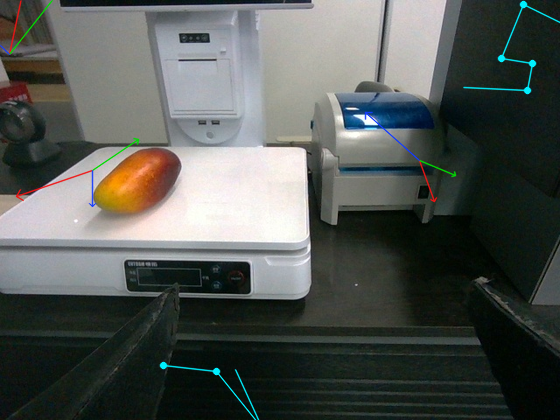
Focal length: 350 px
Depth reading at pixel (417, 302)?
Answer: approx. 40.7 cm
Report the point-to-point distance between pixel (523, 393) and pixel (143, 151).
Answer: approx. 41.3 cm
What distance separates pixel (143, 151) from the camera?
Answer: approx. 40.9 cm
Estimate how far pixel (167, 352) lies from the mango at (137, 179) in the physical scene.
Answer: approx. 32.1 cm
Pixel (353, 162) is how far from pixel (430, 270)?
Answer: approx. 17.6 cm
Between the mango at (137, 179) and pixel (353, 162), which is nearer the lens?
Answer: the mango at (137, 179)
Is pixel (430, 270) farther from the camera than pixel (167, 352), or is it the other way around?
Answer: pixel (430, 270)
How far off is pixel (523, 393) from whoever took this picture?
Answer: approx. 7.7 cm
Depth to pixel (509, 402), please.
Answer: approx. 8.3 cm
